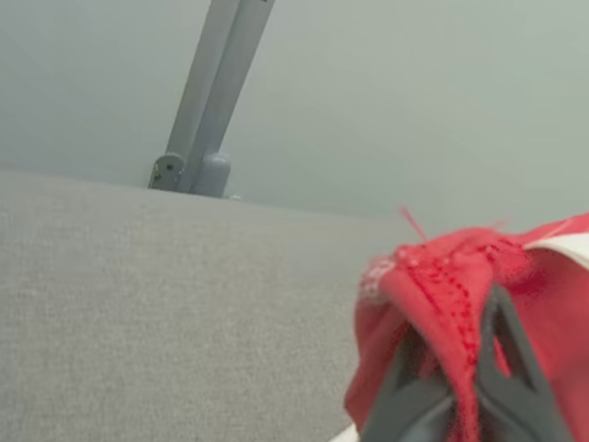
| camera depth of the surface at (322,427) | 38.5 cm |
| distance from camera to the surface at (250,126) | 88.7 cm |
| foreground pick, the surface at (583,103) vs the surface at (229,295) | the surface at (229,295) |
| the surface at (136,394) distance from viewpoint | 36.6 cm |
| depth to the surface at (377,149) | 97.4 cm |
